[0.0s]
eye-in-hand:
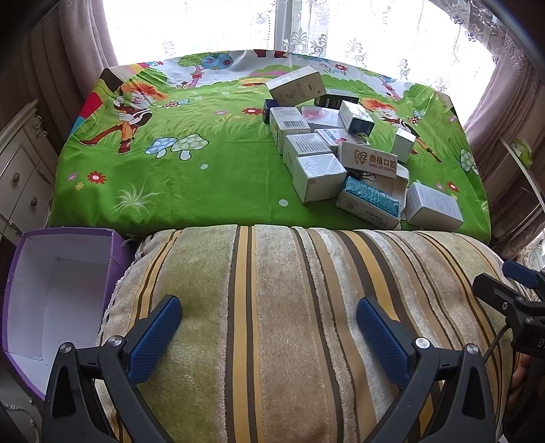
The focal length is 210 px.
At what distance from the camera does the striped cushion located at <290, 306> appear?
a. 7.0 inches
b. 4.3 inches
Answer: b.
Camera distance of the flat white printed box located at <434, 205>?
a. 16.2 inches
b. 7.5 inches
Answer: b.
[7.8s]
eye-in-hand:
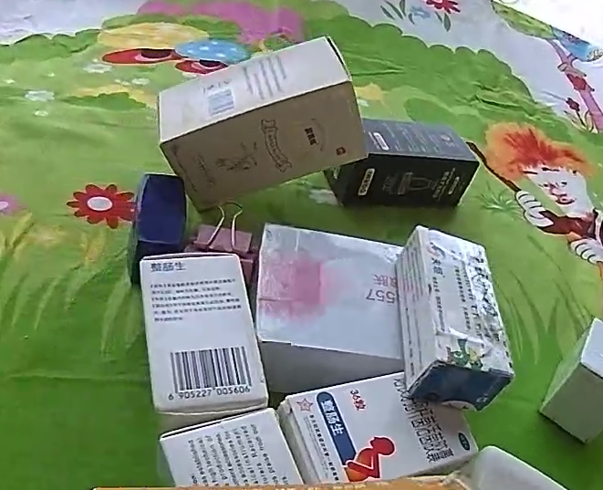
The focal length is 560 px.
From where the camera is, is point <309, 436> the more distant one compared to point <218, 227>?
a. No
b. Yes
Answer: a.
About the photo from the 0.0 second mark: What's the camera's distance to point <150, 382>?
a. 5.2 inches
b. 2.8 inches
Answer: b.
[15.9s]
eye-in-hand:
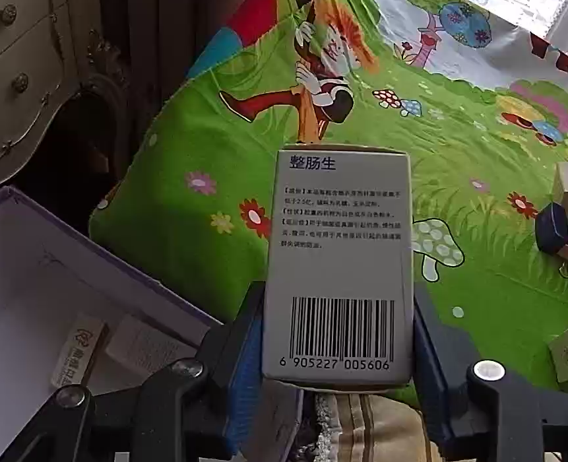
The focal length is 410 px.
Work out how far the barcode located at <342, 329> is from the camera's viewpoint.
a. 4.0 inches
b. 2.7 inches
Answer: a.
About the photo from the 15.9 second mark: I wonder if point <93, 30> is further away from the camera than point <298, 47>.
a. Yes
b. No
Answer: a.
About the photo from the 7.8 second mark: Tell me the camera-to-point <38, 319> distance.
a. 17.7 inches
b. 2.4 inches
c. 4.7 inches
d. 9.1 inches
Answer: d.
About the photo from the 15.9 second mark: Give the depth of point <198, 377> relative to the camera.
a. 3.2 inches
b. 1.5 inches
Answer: a.
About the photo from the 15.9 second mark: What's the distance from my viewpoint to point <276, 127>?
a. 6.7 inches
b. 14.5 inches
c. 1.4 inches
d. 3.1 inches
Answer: b.
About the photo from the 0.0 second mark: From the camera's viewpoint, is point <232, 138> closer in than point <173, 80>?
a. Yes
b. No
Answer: a.
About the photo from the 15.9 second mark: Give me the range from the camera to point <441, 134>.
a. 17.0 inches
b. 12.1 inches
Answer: a.
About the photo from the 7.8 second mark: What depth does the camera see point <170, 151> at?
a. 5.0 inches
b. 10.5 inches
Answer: b.
